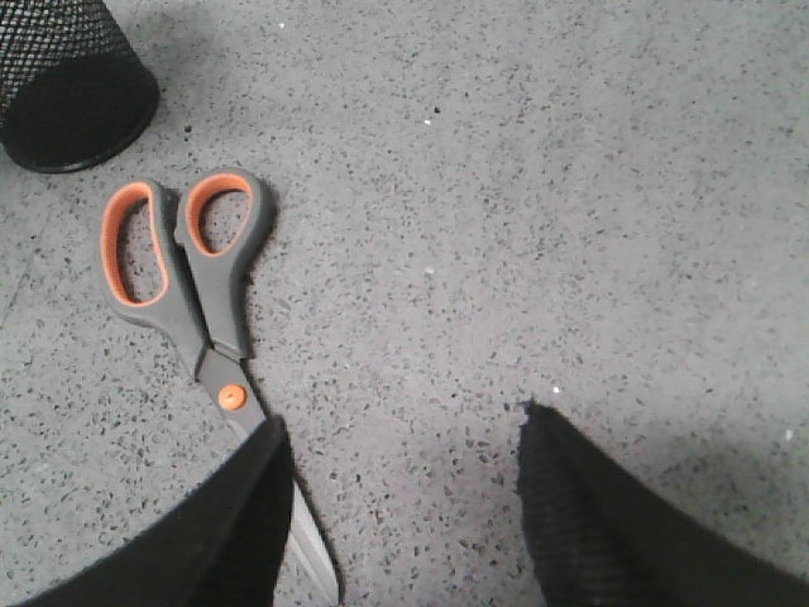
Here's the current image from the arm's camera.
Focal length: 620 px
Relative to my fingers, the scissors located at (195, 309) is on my left.
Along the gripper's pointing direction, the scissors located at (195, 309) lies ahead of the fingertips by 13.5 centimetres.
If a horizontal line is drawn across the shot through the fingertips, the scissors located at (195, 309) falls above it.
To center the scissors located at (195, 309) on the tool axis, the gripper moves 8.5 centimetres left and 2.4 centimetres down.
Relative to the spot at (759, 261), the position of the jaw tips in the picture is lower.
